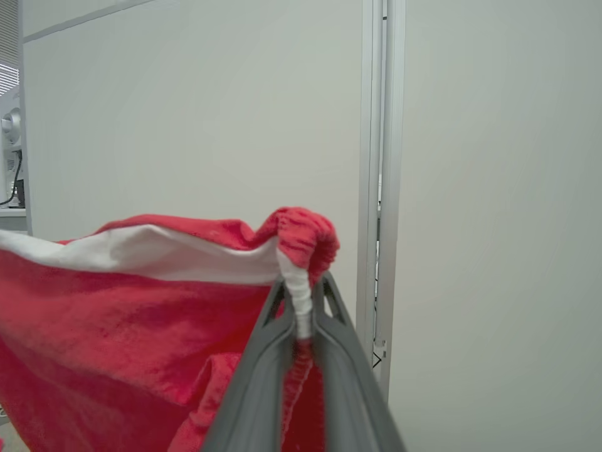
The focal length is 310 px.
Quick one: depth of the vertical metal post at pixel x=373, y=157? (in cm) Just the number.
59.2

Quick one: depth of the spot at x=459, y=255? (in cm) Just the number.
54.4

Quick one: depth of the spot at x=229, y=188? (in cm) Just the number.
69.5

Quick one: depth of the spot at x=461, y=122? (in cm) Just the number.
54.3

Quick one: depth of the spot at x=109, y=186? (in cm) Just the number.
81.3

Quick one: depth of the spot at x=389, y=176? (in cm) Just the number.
58.3

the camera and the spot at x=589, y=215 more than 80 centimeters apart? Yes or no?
No.

